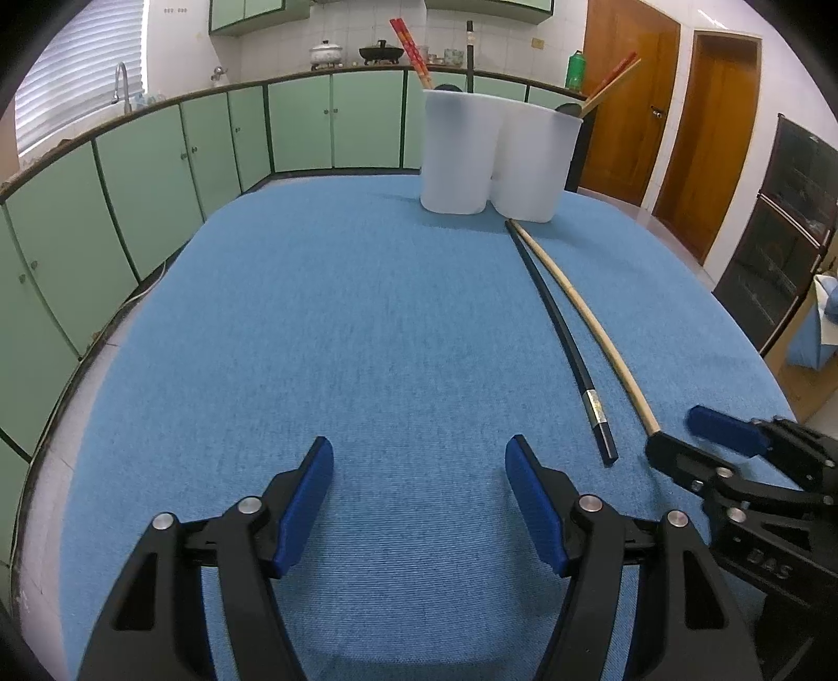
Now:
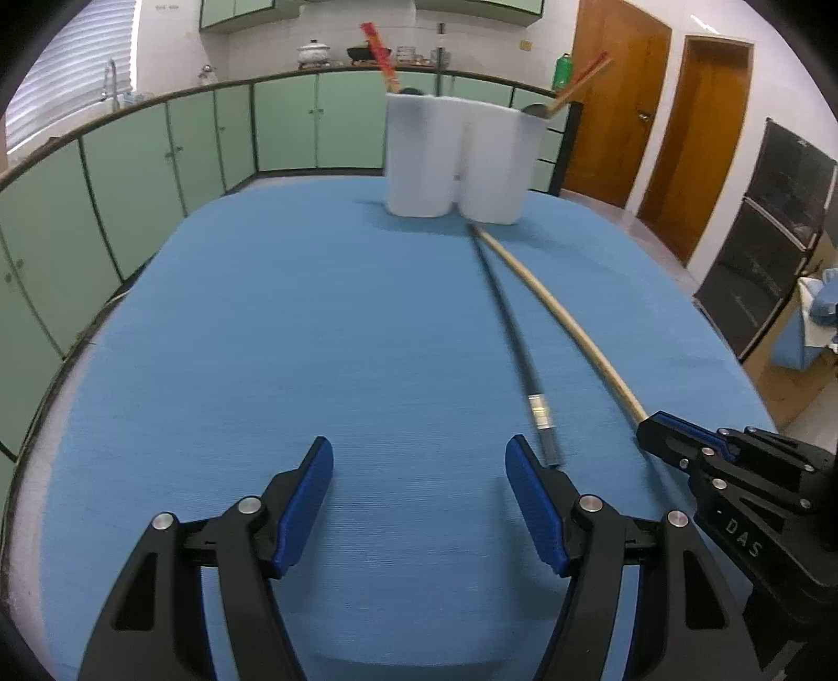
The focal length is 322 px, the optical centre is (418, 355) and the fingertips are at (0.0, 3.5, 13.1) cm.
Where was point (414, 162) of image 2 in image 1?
[451, 159]
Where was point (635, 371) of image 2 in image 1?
[664, 370]
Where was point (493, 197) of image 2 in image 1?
[530, 195]
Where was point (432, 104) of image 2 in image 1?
[470, 101]
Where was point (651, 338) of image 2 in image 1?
[684, 336]
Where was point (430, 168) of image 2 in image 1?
[467, 165]
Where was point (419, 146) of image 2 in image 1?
[457, 143]
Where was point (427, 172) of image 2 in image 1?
[465, 169]
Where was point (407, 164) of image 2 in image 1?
[444, 162]
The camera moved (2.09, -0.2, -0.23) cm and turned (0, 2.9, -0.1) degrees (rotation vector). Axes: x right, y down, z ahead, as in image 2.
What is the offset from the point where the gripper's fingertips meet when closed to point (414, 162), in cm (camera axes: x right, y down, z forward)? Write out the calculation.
In image 1: (451, 159)
Lens distortion: too large to triangulate
Estimated depth ~ 24.4 cm
Right of the camera ~ -0.4 cm
Down from the camera ~ -16.8 cm
From the fingertips = (right, down, depth) - fingertips = (-0.4, -16.8, 24.4) - (0.0, 3.5, 13.1) = (-0.4, -20.3, 11.3) cm
Is that point where the fingertips would close? no
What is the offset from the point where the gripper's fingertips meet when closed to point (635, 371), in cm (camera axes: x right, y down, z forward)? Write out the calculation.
In image 1: (664, 370)
Lens distortion: too large to triangulate
Estimated depth ~ 18.2 cm
Right of the camera ~ 14.7 cm
Down from the camera ~ 1.1 cm
From the fingertips = (right, down, depth) - fingertips = (14.7, 1.1, 18.2) - (0.0, 3.5, 13.1) = (14.7, -2.4, 5.1) cm
Is that point where the fingertips would close? no
